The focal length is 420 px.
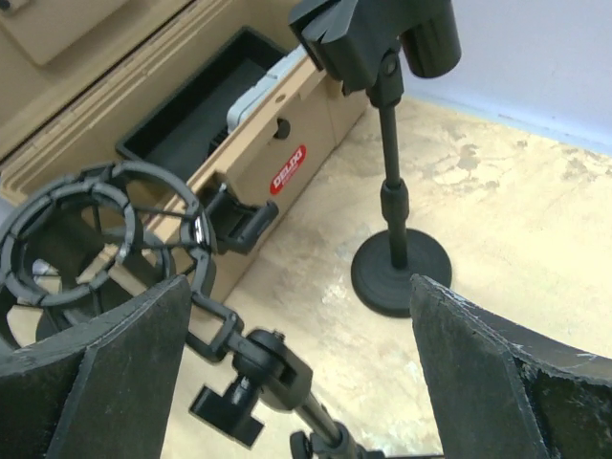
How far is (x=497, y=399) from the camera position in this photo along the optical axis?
82mm

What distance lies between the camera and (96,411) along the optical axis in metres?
0.083

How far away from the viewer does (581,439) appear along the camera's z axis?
0.057 metres

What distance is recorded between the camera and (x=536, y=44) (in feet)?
1.628

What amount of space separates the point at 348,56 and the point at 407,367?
12.03 inches

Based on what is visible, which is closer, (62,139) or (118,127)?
(62,139)

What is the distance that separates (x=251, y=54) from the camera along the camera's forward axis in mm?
638

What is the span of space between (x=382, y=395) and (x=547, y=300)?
7.56 inches

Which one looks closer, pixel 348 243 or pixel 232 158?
pixel 232 158

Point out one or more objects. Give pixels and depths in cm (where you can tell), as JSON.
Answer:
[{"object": "empty black shock mount", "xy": [89, 239]}, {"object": "stand", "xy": [394, 221], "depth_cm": 37.7}]

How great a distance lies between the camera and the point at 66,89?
0.499 metres

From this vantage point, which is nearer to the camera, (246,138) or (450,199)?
(246,138)

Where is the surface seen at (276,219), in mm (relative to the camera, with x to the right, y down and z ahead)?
(-38, -13, 536)

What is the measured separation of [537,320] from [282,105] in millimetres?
330

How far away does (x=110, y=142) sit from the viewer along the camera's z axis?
20.26 inches

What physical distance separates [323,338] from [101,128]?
1.192 ft

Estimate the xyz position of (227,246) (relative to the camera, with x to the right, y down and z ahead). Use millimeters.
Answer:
(-72, 15, 379)

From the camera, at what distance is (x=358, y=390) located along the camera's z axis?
1.327ft
